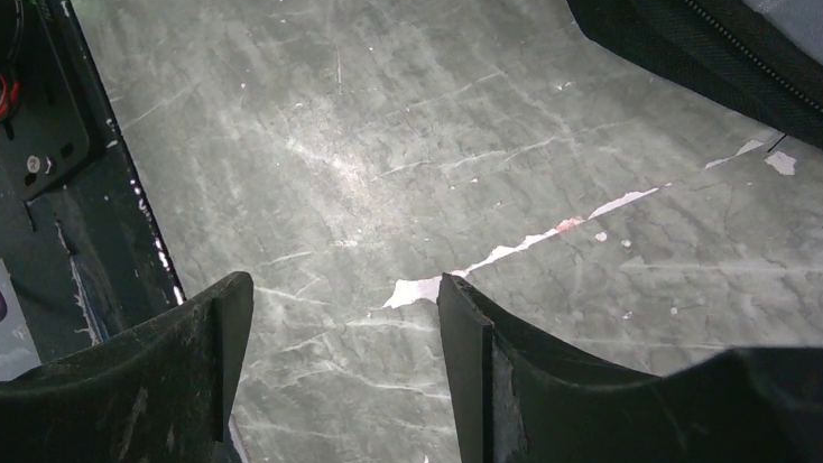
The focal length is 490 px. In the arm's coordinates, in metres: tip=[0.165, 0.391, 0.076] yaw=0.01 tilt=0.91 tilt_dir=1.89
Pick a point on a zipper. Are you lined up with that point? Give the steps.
Zipper: pixel (686, 0)
Going straight down, the gripper lands at: (408, 263)
Offset right in the image ≈ 0.095 m
Offset up in the image ≈ 0.082 m
Image right, in the arm's axes = (cos(yaw), sin(yaw)) = (cos(0.01), sin(0.01)) = (1.000, 0.010)
Image up, in the arm's axes = (-sin(yaw), cos(yaw)) = (-0.010, 1.000)
Move = offset right × image right + offset up × image up = 0.095 × (1.000, 0.010) + 0.082 × (-0.010, 1.000) = (0.094, 0.083) m
Target = tip + move = (0.165, 0.391) + (0.094, 0.083) = (0.259, 0.474) m
Length of the move = √(0.094² + 0.083²) = 0.125 m
Lined up (within 0.02 m)? 0.125 ≥ 0.02, so no
